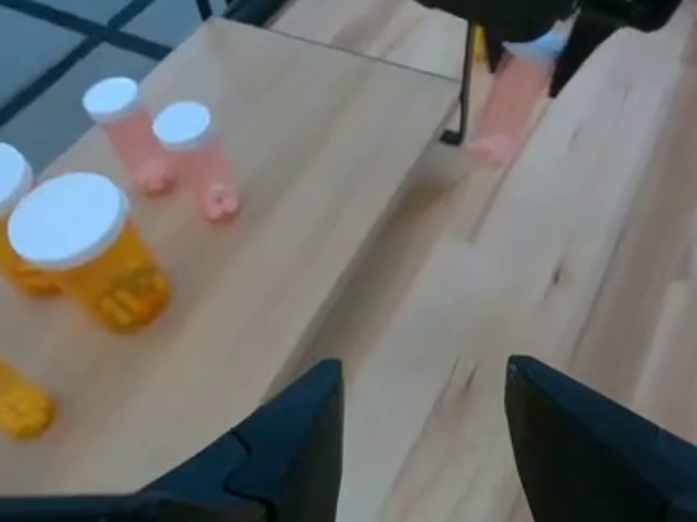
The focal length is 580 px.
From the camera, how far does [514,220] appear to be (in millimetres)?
352

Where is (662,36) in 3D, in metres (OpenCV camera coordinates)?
(0.242, -0.173, 0.439)

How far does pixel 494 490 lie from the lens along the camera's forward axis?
26.4 cm

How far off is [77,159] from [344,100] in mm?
163

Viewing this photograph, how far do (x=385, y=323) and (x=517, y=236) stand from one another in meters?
0.10

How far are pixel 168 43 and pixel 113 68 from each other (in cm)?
19.5

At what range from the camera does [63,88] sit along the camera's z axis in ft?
6.08

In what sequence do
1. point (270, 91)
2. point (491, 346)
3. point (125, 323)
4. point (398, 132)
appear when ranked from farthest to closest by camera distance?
point (270, 91) → point (398, 132) → point (491, 346) → point (125, 323)

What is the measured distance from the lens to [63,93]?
183.5 centimetres

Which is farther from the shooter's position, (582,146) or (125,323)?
(582,146)

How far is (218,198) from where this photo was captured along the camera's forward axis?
30.9cm

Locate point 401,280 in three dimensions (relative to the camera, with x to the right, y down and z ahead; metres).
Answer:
(0.031, 0.012, 0.336)

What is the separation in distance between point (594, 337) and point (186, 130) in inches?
9.07

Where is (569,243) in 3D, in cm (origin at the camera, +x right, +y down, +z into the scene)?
(13.2, -1.1, 33.9)

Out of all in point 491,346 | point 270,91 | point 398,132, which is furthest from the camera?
point 270,91

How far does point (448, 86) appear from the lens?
358 mm

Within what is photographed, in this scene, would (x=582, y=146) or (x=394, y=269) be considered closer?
(x=394, y=269)

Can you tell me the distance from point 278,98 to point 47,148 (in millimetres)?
1577

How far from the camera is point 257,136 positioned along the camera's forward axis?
34.9 cm

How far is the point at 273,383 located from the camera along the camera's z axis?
0.846 feet

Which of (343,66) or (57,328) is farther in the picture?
(343,66)

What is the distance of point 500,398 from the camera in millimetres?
289

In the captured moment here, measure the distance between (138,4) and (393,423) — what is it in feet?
7.17
